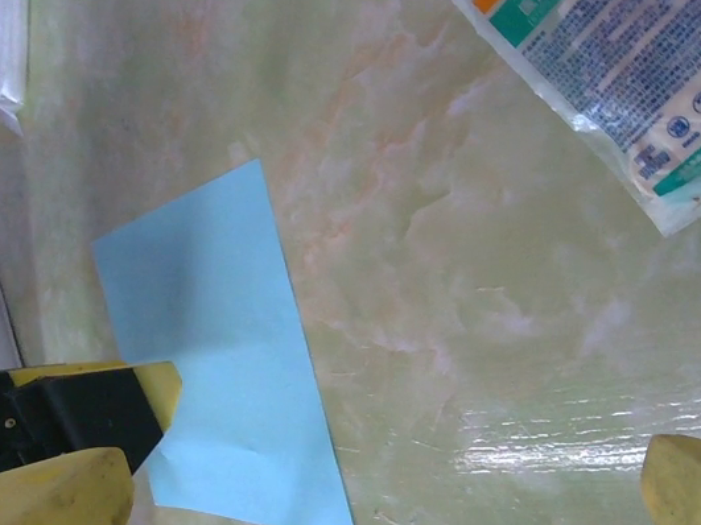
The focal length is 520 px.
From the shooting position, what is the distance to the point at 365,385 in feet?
0.758

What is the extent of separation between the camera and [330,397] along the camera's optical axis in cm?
24.6

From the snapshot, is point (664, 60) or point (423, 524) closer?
point (664, 60)

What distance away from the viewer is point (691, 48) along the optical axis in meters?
0.125

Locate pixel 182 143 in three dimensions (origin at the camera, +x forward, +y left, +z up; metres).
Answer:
(0.287, 0.092, 0.066)

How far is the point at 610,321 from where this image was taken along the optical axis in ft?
0.520

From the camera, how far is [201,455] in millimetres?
333

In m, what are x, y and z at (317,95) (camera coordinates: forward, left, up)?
(0.220, 0.014, 0.071)

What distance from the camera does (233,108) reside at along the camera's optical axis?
0.256 m

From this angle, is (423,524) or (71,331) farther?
(71,331)

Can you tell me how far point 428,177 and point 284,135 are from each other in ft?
0.257

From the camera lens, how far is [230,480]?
316mm

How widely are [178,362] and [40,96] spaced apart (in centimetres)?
23.0

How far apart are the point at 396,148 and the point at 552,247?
0.070 metres

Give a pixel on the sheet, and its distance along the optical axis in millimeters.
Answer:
[221,358], 299 millimeters

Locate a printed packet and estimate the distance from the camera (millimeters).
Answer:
[630, 67], 136 millimeters

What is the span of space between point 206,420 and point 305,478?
8.5 cm

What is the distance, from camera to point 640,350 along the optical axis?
154 mm

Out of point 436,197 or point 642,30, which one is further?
point 436,197
